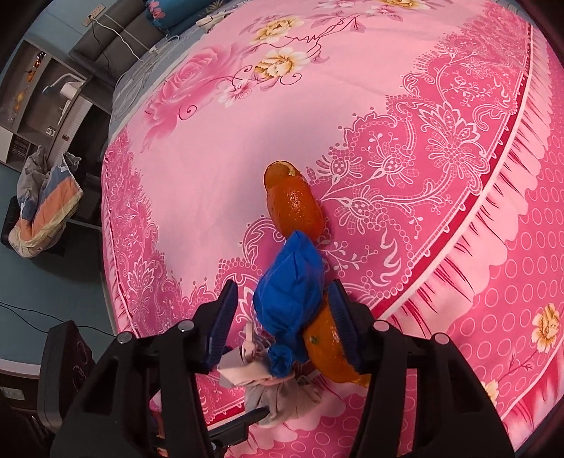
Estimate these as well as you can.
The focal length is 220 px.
Let me know how far beyond the blue wad at <289, 292> pixel <355, 216> sits along the viewing direction. (in millimetres) Digits only. Answer: 51
How far away from the viewer does pixel <305, 135> sit? (in millimetres) Digits only. Answer: 201
Work out how far pixel <202, 54> is from the camera's viewpoint. (in millimetres) Digits only. Answer: 383
